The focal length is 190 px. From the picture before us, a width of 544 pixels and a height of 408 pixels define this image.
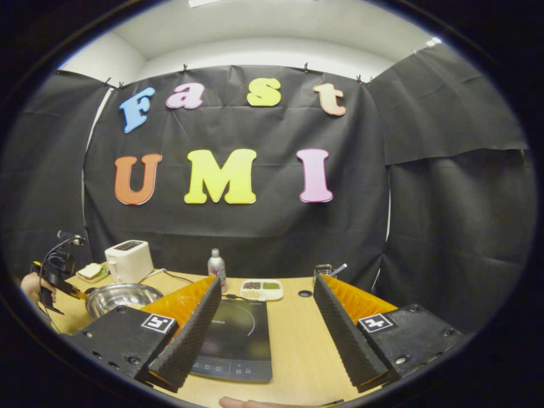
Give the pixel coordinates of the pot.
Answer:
(120, 298)

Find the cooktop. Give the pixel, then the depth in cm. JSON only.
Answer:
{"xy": [236, 334], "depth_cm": 32.2}

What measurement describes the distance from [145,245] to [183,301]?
78.4 centimetres

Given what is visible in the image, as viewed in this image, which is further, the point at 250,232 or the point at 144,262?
the point at 250,232

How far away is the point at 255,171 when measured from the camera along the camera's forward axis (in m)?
0.906

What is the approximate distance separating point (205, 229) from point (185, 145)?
20.59 inches

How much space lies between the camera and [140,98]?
2.452 feet

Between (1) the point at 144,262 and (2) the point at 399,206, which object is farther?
(2) the point at 399,206

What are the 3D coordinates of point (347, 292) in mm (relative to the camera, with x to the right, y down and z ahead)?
(56, 74, 111)

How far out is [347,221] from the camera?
0.894 meters

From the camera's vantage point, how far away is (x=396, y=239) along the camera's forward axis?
797 mm

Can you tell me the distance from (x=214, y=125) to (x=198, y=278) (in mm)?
897

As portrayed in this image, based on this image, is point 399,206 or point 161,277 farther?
point 399,206

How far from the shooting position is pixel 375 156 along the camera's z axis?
899 millimetres

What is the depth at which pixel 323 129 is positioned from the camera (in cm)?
92.9

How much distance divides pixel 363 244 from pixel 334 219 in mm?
244

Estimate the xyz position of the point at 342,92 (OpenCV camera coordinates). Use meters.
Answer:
(0.492, -0.874, 0.951)

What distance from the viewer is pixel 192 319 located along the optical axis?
3.01 inches

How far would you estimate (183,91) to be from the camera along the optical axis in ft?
2.691
